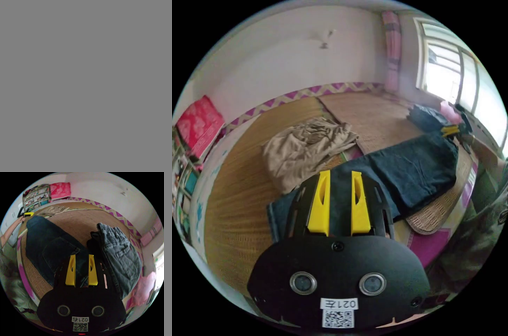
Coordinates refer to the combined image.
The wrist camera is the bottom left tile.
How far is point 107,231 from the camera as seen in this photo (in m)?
0.23

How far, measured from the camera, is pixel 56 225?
38.5 centimetres

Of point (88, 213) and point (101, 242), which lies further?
point (88, 213)

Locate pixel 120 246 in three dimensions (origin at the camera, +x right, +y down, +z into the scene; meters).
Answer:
(0.224, -0.050, 0.232)

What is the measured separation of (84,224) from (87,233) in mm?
146

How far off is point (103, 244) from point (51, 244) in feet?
1.06

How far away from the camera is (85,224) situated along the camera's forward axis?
0.47m

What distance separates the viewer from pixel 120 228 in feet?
2.29

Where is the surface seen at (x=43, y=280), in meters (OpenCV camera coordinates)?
(-0.228, 0.142, 0.203)

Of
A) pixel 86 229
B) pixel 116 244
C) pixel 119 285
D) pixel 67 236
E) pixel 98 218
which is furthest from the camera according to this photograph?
pixel 98 218

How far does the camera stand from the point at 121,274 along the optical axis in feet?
0.57

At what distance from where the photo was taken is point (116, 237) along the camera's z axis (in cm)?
24.1

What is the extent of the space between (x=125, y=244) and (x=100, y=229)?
212 mm

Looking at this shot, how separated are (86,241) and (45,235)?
0.34 m

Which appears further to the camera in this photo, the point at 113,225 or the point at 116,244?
the point at 113,225

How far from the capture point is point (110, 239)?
0.698 feet

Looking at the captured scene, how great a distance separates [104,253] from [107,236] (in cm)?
9.4

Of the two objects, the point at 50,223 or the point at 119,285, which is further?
the point at 50,223

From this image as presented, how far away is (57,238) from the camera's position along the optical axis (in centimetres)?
31.8

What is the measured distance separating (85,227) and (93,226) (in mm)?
109

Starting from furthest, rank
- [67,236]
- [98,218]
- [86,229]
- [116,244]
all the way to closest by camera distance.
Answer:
1. [98,218]
2. [86,229]
3. [67,236]
4. [116,244]

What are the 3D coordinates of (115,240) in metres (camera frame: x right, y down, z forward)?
(0.176, -0.083, 0.223)

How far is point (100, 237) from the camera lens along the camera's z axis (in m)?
0.24
